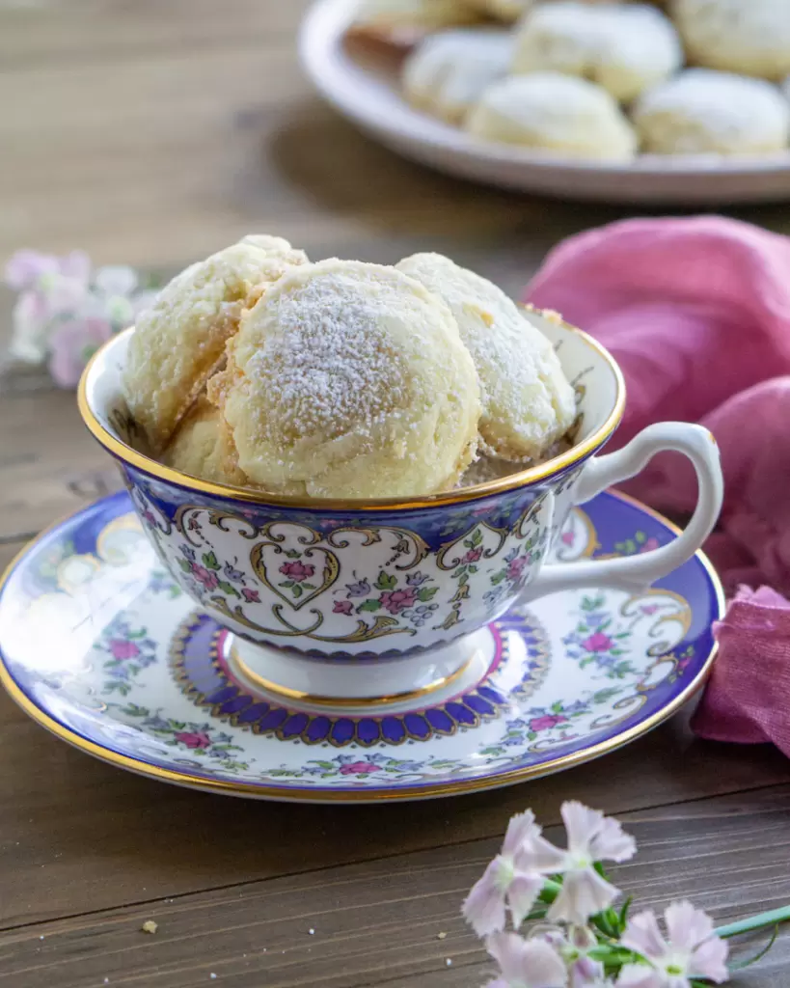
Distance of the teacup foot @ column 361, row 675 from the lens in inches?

Looks like 14.2 inches.

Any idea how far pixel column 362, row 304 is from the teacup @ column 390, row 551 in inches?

Estimated: 1.8 inches.

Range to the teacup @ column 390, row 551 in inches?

That's 13.0 inches.

